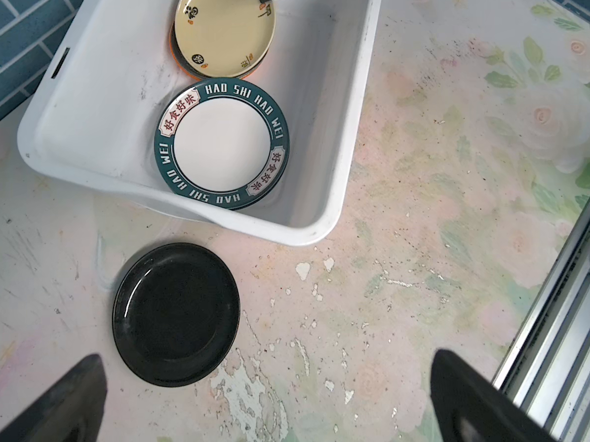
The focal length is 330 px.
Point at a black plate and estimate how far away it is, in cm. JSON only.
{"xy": [175, 314], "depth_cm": 40.2}
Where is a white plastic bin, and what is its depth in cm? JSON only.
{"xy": [86, 128], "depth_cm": 37.5}
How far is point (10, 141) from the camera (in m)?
0.470
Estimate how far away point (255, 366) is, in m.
0.394
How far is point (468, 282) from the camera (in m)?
0.430
